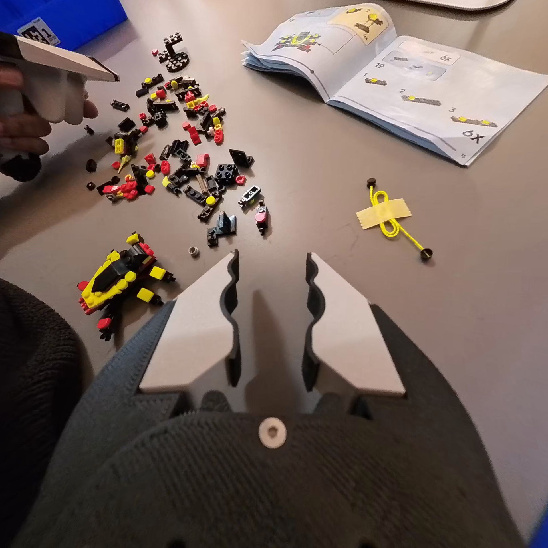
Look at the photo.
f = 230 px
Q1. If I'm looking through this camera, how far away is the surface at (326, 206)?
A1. 7.1in

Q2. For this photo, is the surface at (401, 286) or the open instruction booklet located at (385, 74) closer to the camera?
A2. The surface at (401, 286)

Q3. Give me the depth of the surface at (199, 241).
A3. 7.6in

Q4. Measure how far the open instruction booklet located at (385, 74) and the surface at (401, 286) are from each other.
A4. 7.8in

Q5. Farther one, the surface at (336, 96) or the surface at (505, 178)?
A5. The surface at (336, 96)

